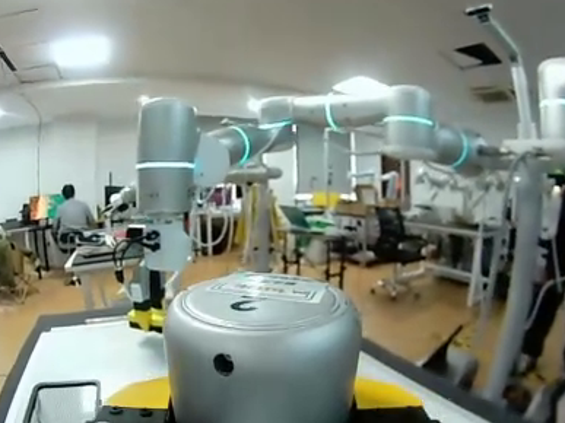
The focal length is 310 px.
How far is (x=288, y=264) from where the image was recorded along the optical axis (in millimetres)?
2932

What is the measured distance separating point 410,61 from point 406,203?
8.451ft

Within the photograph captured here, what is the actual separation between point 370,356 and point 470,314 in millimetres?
2522

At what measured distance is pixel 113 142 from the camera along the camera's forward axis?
437.7 cm

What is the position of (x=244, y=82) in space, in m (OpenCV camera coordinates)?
(-0.512, -1.834, 4.077)

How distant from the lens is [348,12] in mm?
2263

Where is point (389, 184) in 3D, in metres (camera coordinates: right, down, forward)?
(1.859, -0.500, 5.189)

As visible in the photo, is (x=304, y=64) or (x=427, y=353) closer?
(x=427, y=353)

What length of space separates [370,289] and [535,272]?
2.51 m

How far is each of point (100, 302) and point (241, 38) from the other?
2899 millimetres

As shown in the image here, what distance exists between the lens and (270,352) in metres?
0.06

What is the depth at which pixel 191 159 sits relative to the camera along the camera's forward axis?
484 mm

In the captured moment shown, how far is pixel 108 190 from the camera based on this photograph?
157.92 inches

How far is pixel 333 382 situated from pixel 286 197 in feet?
17.20

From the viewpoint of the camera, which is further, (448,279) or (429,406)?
(448,279)

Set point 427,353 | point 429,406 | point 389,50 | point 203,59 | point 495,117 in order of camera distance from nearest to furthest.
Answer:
point 429,406 < point 427,353 < point 389,50 < point 203,59 < point 495,117

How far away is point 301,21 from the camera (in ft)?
8.14

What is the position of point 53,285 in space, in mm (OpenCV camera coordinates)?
(-2978, 873, 3131)

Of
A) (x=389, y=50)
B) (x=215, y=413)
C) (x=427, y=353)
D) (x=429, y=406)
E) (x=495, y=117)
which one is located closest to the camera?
(x=215, y=413)

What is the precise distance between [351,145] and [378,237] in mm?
2428

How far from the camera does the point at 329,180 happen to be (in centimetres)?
524.4

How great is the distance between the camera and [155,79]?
348.1cm

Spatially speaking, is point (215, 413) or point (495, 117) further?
point (495, 117)
